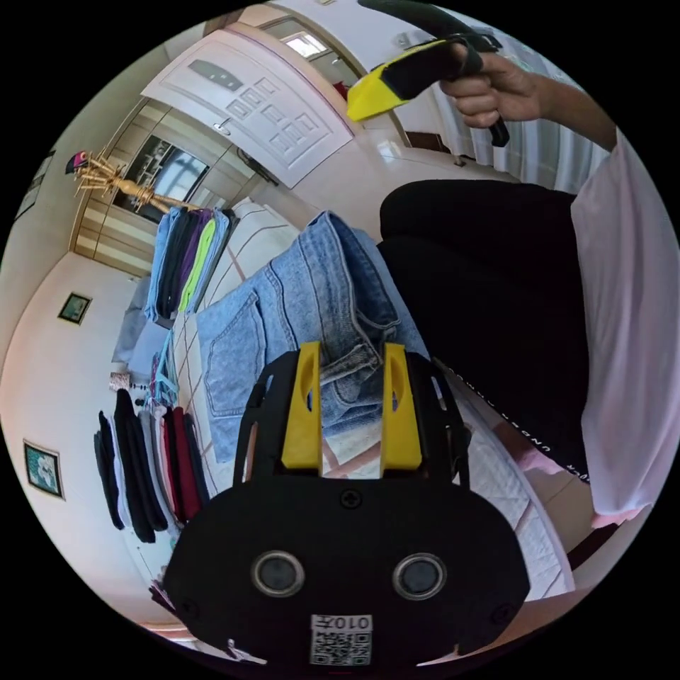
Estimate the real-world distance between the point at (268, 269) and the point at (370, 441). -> about 268 mm
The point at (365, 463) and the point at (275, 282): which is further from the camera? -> the point at (275, 282)
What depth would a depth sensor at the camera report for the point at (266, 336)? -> about 277 mm
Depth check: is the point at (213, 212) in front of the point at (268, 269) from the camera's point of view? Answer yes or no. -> no
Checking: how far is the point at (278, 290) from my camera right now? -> about 259 mm
